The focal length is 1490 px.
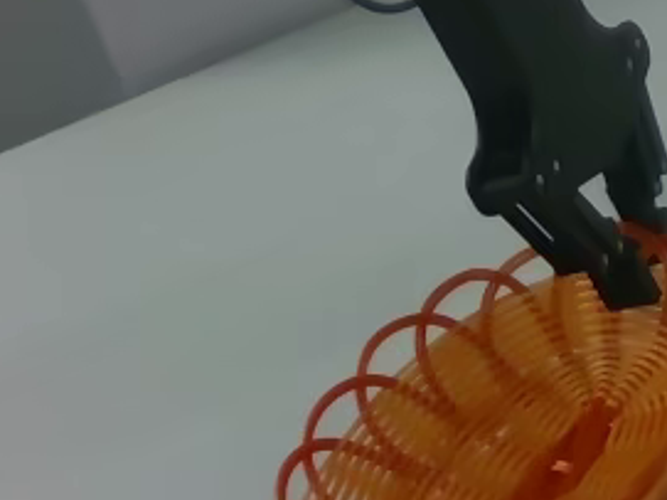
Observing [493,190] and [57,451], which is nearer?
[493,190]

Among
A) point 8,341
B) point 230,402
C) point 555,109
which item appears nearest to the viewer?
point 555,109

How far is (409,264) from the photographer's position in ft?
2.19

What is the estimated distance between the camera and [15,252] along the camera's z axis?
825 millimetres

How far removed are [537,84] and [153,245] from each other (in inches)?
14.04

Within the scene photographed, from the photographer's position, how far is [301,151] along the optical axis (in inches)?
32.19

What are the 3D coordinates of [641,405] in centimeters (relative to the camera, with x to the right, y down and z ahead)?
(10.3, 5.2, 49.2)

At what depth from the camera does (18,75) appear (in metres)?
1.27

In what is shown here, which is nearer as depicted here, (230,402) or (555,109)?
(555,109)

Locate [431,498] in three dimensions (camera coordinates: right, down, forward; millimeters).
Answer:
(33, 83, 495)

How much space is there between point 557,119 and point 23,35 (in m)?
0.87

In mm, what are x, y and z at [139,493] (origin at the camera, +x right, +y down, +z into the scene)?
(-74, 94, 583)

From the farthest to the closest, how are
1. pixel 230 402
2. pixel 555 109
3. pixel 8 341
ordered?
pixel 8 341, pixel 230 402, pixel 555 109

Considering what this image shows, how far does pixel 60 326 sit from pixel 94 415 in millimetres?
94

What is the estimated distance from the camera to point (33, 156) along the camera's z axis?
0.95 m

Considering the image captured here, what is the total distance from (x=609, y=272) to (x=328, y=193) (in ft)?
0.93

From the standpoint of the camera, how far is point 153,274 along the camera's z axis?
29.35 inches

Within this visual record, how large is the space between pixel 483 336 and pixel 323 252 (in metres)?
0.19

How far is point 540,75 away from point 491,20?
24 millimetres

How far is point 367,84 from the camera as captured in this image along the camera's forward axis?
2.843 feet

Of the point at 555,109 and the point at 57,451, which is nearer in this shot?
the point at 555,109

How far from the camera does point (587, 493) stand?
47.4cm

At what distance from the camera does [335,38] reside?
955 millimetres
